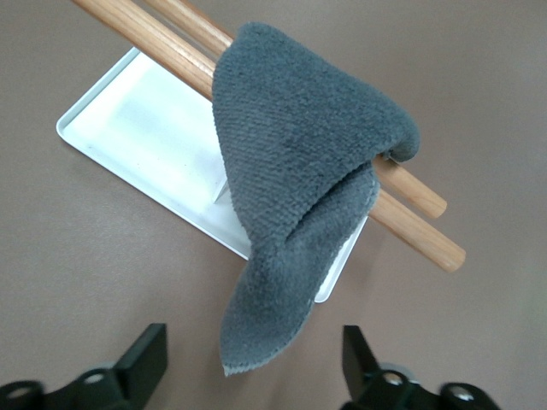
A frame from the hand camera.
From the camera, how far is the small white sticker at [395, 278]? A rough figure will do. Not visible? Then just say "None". None
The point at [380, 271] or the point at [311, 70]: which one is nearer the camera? The point at [311, 70].
